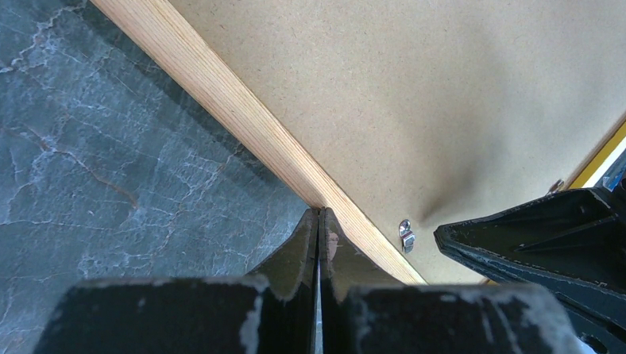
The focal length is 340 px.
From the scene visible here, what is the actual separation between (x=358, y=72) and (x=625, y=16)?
0.212m

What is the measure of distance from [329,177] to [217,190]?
48 mm

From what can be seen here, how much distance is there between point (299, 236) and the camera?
0.351 ft

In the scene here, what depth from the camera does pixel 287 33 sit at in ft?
0.404

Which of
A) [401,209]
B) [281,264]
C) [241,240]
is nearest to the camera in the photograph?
[281,264]

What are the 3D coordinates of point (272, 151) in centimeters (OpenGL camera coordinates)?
(-1.5, 1.0, -12.8)

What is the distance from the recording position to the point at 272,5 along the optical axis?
0.385ft

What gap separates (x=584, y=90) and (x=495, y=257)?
0.494 ft

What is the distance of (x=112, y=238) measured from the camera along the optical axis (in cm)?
13.3

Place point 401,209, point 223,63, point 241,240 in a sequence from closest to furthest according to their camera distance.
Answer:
point 223,63 < point 241,240 < point 401,209

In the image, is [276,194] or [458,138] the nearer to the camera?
[276,194]

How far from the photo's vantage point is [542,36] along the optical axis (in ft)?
0.618

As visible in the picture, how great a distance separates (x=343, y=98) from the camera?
14.3cm

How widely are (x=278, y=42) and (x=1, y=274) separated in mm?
125

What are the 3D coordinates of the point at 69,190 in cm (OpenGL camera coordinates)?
(-8.4, -0.5, -12.0)

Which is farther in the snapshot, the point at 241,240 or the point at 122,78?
the point at 241,240

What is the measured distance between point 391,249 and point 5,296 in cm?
16.0

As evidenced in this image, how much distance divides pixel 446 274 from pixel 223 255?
15.3 centimetres

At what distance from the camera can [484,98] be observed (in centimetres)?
18.4

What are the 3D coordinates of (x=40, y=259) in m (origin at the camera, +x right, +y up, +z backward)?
(-0.097, -0.030, -0.124)

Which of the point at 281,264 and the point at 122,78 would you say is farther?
the point at 122,78

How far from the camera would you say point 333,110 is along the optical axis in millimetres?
143

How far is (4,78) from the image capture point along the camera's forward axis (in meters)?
0.102
